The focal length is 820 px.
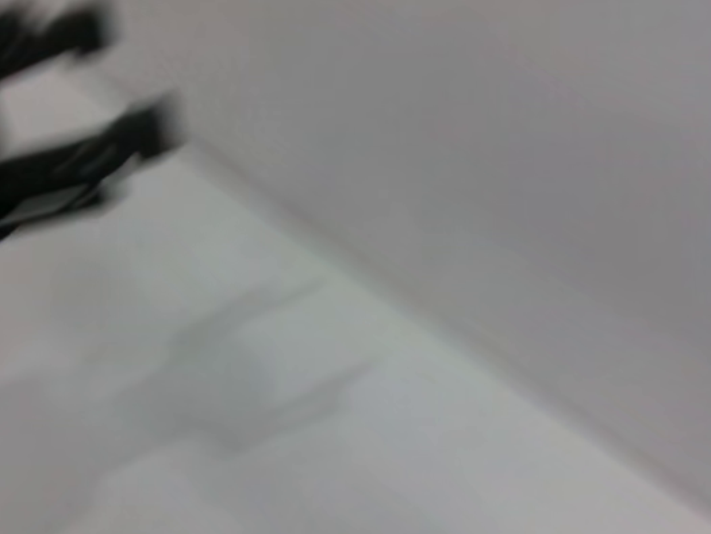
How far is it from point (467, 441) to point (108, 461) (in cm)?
18.5

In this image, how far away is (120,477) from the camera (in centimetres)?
40.9

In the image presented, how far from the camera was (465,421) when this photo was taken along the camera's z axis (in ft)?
1.438

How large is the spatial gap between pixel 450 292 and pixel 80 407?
0.216 metres

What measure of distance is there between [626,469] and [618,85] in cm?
20.1

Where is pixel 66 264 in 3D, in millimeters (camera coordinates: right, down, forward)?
(-185, -2, 526)

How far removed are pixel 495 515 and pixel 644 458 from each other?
93 mm

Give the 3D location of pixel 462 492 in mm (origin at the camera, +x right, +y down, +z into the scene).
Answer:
(53, 112, 405)

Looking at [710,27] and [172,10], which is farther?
[172,10]

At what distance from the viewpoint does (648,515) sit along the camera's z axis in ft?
1.319

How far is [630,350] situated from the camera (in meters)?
0.418

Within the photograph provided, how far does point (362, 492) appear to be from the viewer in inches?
15.86

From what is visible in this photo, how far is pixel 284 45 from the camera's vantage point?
45.6 cm

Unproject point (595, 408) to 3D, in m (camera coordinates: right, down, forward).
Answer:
(0.129, 0.077, 0.443)

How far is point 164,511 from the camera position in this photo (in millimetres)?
397

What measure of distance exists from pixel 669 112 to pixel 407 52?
129 millimetres

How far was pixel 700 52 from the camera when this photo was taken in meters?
0.316

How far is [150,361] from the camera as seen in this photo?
462 millimetres

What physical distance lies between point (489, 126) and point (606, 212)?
6.8 centimetres

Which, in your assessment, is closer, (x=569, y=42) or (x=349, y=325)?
(x=569, y=42)

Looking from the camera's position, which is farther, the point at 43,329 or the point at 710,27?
the point at 43,329
